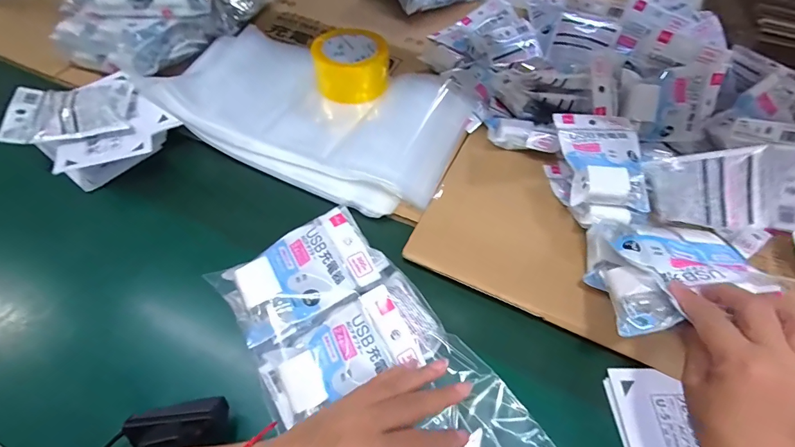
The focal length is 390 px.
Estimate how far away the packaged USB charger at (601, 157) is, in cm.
47.2
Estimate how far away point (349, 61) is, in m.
0.540
